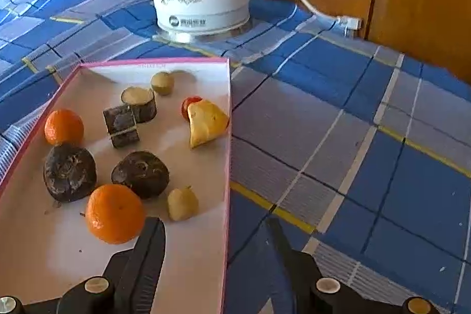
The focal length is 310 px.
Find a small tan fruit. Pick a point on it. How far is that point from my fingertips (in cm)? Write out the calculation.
Where the fingertips would meet: pixel (214, 228), depth: about 12.9 cm
Small tan fruit: pixel (182, 203), depth: about 21.8 cm
Ahead = object depth - fingertip depth = 21.8 - 12.9 = 8.9 cm
Right of the fingertips: about -2.2 cm
Down from the fingertips: about 0.7 cm
Distance = sqrt(ahead^2 + right^2 + down^2) = sqrt(8.9^2 + (-2.2)^2 + 0.7^2) = 9.2 cm
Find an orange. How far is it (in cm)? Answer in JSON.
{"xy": [114, 212], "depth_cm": 19.5}
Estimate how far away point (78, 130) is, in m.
0.279
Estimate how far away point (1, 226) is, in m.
0.213
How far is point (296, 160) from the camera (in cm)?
27.6
